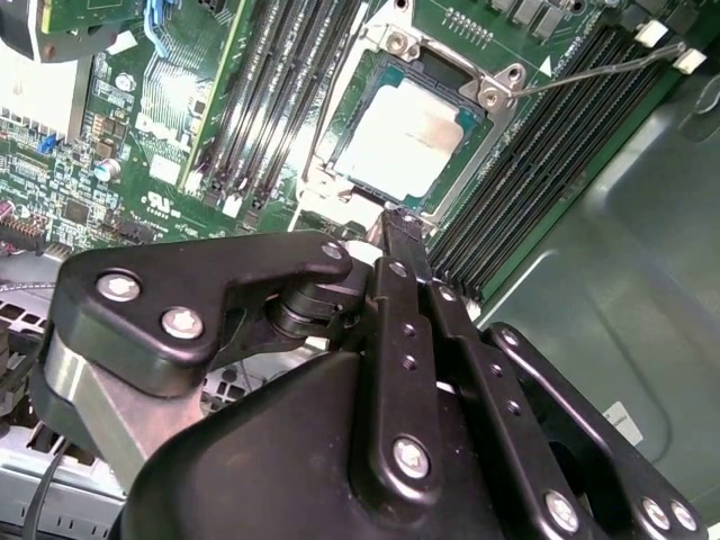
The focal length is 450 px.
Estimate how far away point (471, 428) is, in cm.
8.5
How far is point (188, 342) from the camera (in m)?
0.07
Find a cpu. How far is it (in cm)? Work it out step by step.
Location: (405, 140)
Opposite edges: (375, 188), (432, 93)
Size in pixels = √((432 − 375)² + (188 − 93)²) = 111 px
Physical size ≈ 4.8 cm
Distance from the camera = focal length × physical size ÷ size in pixels = 450 × 4.8 ÷ 111 = 19.5 cm
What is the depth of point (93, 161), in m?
0.21
